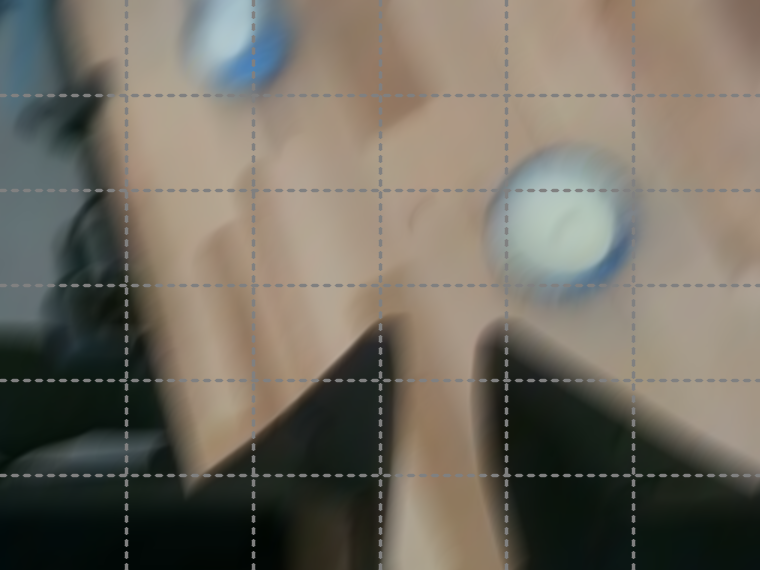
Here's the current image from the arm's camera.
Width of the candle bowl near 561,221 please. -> 0.060 m.
